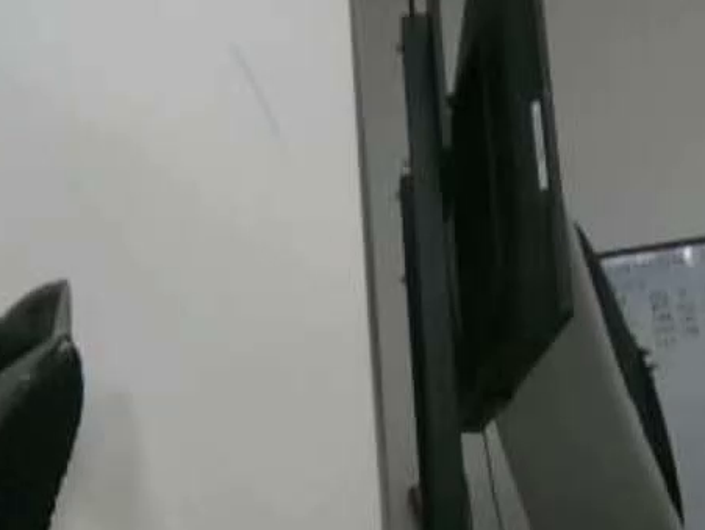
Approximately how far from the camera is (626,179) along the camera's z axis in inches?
123.42

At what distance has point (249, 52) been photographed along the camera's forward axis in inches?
39.65

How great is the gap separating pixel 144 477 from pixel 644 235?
259.1 cm

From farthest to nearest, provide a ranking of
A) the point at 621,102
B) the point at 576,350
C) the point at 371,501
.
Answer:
the point at 621,102 > the point at 576,350 > the point at 371,501

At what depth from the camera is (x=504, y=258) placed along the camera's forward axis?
1.008 m

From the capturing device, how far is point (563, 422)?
1.926 metres

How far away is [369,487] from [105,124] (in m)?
0.494

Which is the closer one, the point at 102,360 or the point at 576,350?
the point at 102,360

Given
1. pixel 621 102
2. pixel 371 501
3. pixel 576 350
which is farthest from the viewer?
pixel 621 102

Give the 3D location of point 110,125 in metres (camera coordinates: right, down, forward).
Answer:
(-0.321, -0.138, 0.999)

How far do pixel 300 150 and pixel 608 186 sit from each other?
7.970 ft

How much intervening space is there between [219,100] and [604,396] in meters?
1.166

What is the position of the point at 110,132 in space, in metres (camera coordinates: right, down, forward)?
(-0.320, -0.132, 0.998)

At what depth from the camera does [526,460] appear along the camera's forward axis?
2084 millimetres

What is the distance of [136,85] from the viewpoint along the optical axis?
3.308 ft

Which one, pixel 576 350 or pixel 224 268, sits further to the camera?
pixel 576 350

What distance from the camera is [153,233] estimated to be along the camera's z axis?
3.176 feet

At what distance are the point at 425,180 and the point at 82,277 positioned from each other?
475 mm

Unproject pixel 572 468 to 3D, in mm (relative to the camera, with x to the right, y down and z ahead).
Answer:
(557, 386, 1947)

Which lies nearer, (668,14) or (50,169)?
(50,169)

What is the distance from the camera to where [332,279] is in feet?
3.086

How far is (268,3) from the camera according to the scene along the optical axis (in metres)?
1.018

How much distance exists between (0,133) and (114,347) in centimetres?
28.1
